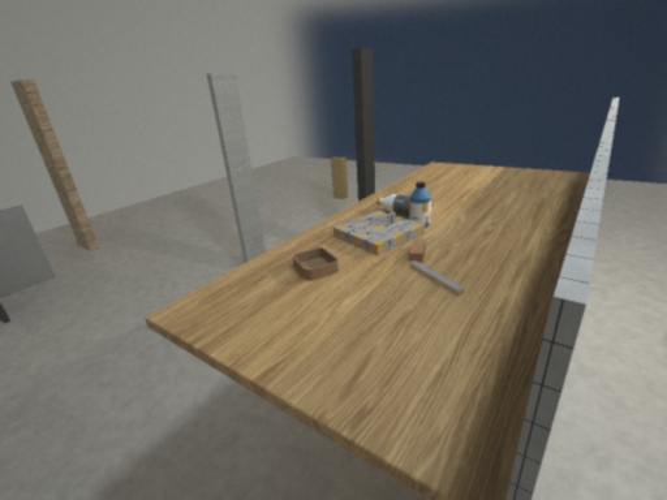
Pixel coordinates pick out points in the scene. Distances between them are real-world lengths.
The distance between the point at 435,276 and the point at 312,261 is 0.341 meters.
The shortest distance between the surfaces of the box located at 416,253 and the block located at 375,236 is 0.031 meters.
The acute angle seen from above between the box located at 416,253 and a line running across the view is 72°.
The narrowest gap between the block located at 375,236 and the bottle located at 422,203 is 0.016 meters.
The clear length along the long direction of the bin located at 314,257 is 0.101 meters.
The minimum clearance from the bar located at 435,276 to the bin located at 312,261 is 0.186 meters.
